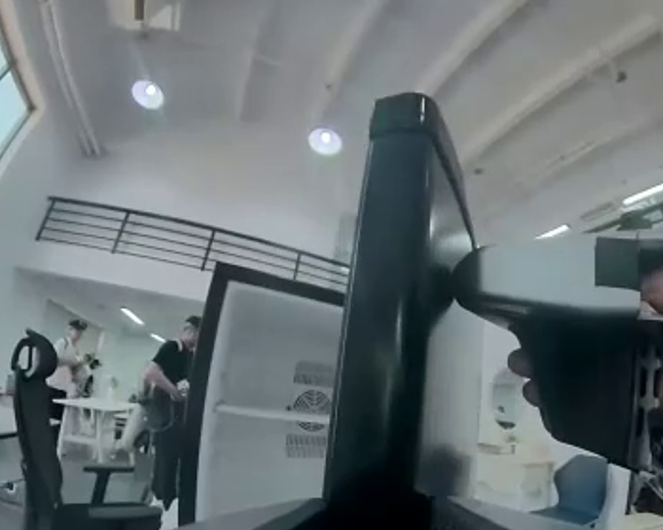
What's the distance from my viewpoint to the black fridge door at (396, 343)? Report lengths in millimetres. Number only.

96

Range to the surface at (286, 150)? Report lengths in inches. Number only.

224.8

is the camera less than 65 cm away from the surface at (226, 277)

Yes

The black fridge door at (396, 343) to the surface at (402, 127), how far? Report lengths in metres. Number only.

0.100

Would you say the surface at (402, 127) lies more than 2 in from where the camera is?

Yes

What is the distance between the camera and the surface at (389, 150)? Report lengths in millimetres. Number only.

130

